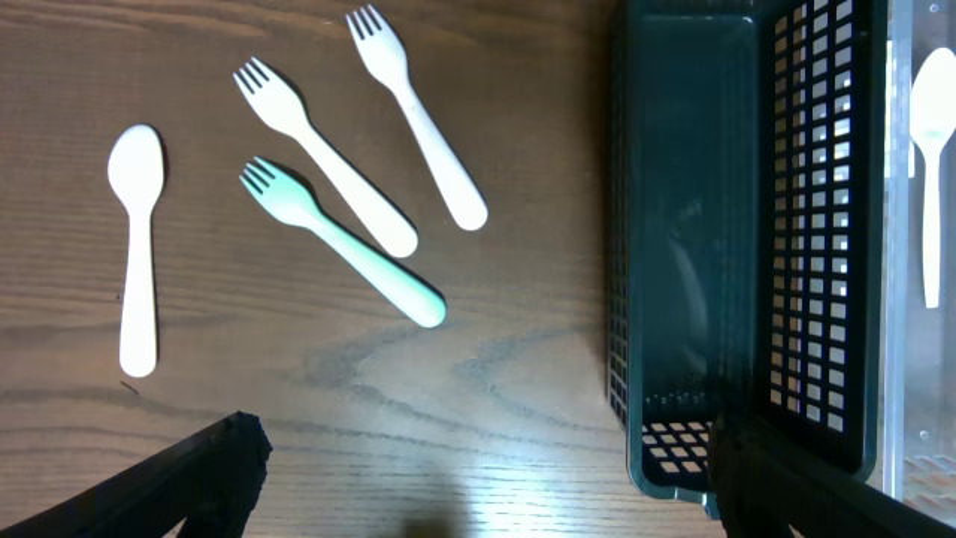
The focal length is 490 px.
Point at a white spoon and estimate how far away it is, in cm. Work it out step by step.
Pixel: (135, 169)
Edge pixels: (135, 126), (135, 375)
Apparent size = 375 - 126 = 249 px
Physical size ~ 16.0 cm
Depth = focal length * physical size / apparent size = 490 * 16.0 / 249 = 31.5 cm
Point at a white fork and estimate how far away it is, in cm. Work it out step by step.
Pixel: (274, 99)
Edge pixels: (244, 66), (409, 255)
Apparent size = sqrt((409 - 244)**2 + (255 - 66)**2) = 251 px
Physical size ~ 15.9 cm
Depth = focal length * physical size / apparent size = 490 * 15.9 / 251 = 31.0 cm
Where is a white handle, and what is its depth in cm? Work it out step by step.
Pixel: (383, 218)
Edge pixels: (303, 132), (411, 252)
Apparent size = sqrt((411 - 303)**2 + (252 - 132)**2) = 161 px
Physical size ~ 10.3 cm
Depth = focal length * physical size / apparent size = 490 * 10.3 / 161 = 31.3 cm
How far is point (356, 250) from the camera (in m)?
0.313
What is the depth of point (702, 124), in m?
0.318
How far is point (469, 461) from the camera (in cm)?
32.5
